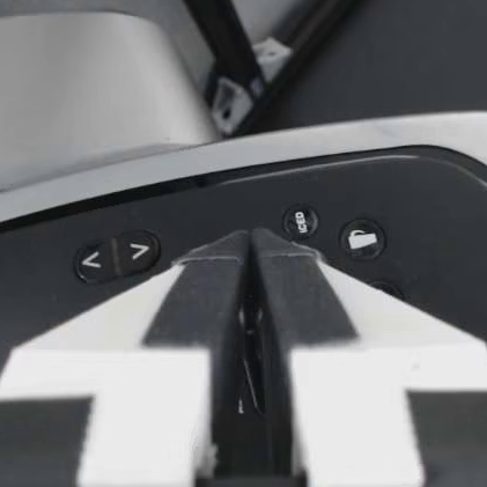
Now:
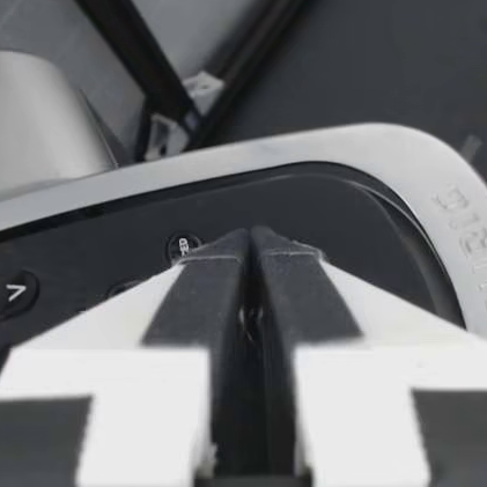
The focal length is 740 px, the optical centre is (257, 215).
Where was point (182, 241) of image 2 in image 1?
[298, 214]
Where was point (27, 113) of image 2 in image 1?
[137, 76]
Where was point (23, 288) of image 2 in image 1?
[146, 248]
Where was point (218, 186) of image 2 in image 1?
[332, 163]
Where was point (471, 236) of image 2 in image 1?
out of view
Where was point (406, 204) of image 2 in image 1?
out of view
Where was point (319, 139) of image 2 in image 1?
[433, 124]
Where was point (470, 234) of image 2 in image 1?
out of view
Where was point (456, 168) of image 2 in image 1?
out of view
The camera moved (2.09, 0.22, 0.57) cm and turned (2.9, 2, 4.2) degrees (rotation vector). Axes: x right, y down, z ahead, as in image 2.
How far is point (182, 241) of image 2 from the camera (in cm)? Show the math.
Same point in image 1: (298, 214)
Lens distortion: small
Without the rotation = (298, 214) rotated by (-2.9, -2, -4.2) degrees = (273, 249)
Shift in x = 273 − 182 = 91 px
Pixels from centre = 273 − 257 = 16 px
Depth = (focal length × move right − pixels from centre × move ahead) / shift = (740 × 2.09 − 16 × 0.57) / 91 = (1546.6 − 9.12) / 91 = 1537.48 / 91 = 16.9 cm
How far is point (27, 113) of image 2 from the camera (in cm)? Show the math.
Same point in image 1: (137, 76)
Lens distortion: small
Without the rotation = (137, 76) rotated by (-2.9, -2, -4.2) degrees = (103, 124)
Shift in x = 103 − 27 = 76 px
Pixels from centre = 103 − 257 = -154 px
Depth = (focal length × move right − pixels from centre × move ahead) / shift = (740 × 2.09 − (-154) × 0.57) / 76 = (1546.6 − (-87.78)) / 76 = 1634.38 / 76 = 21.5 cm
